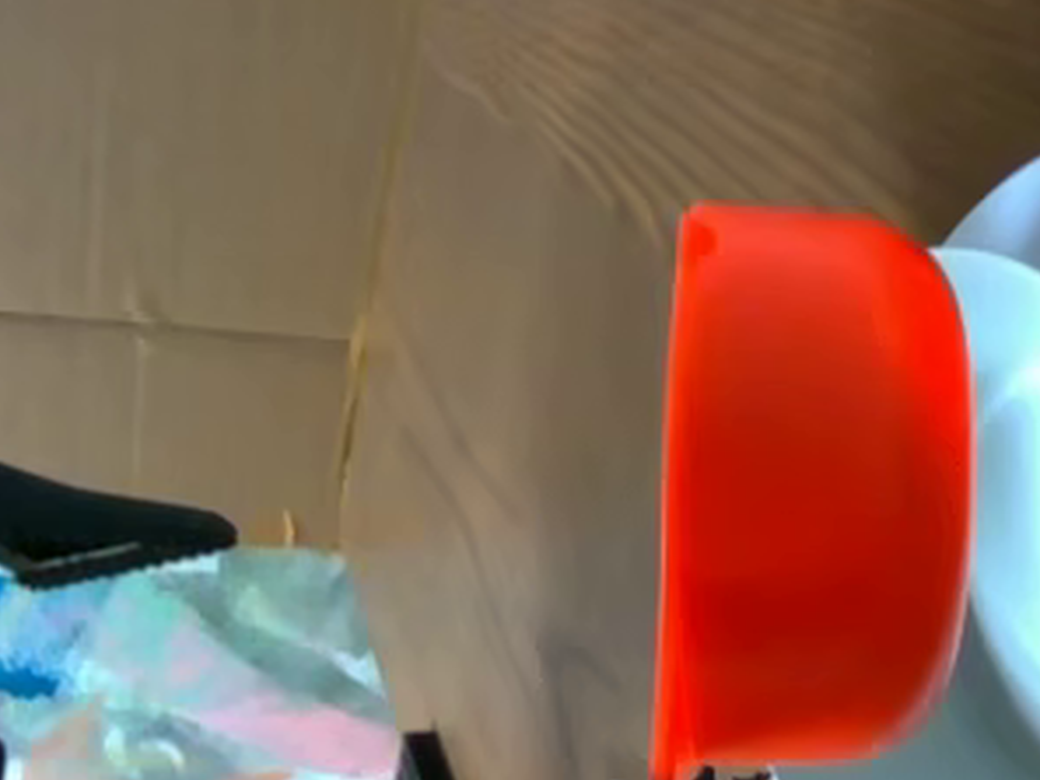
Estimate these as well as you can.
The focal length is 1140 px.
In the real world, how long is the scoop at (814, 383) (cm)? Return JSON. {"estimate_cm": 6}
Depth reading at the scoop at (814, 383) (cm)? Return JSON. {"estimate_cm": 11}
open gripper how much for the scoop at (814, 383) (cm)? Return JSON. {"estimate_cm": 3}
